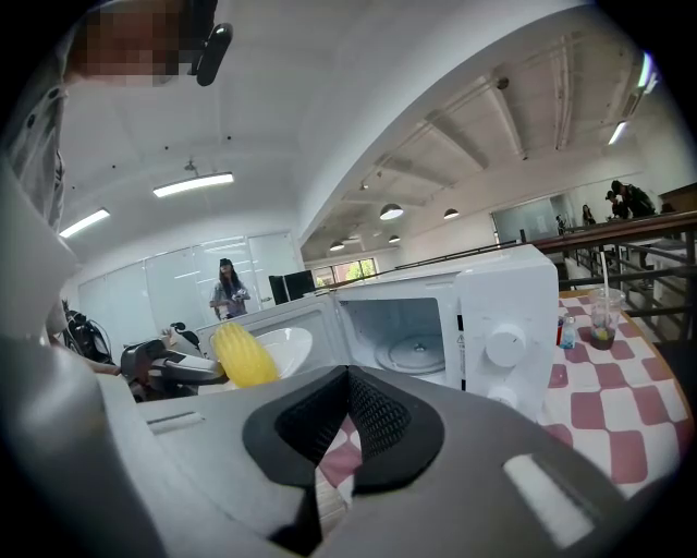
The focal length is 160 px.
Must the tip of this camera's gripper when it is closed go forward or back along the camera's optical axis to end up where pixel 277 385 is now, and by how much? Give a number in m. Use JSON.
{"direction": "back", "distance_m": 0.034}

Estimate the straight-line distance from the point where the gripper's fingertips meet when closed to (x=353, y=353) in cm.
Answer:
37.9

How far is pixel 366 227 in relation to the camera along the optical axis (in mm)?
5521

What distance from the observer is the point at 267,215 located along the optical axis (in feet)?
10.343

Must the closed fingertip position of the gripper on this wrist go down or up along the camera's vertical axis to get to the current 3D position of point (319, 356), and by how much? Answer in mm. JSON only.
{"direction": "down", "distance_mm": 147}

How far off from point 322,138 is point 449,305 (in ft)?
8.572

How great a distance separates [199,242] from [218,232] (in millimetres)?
425

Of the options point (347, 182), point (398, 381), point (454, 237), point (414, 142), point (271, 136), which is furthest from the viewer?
point (454, 237)

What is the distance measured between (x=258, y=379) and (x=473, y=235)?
586.6 cm

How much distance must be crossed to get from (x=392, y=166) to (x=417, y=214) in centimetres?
252.1

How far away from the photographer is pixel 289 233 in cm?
338.9

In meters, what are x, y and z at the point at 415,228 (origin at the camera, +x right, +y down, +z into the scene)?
(2.357, -1.910, 5.428)

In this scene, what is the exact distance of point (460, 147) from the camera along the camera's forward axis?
2.832 metres

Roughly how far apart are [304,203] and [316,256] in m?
2.221

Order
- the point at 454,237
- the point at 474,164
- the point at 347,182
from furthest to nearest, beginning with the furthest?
the point at 454,237 → the point at 474,164 → the point at 347,182

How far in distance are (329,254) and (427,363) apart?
5.010 metres

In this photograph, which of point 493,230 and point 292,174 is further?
point 493,230

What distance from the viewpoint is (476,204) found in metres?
3.927

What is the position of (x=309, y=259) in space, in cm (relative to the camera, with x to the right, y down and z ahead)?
(-116.7, -67.9, 486.4)

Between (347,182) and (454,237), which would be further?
(454,237)

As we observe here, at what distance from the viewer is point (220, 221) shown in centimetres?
274.1

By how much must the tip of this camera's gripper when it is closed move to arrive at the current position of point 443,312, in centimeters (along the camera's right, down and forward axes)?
(13.7, -1.2, 10.0)

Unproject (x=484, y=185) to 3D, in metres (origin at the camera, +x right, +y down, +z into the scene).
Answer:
(3.933, -2.809, 3.581)

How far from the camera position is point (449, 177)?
398.5 centimetres

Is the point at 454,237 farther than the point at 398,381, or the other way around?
the point at 454,237

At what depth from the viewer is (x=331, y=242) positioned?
516.5 centimetres

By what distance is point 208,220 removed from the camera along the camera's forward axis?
8.625 feet
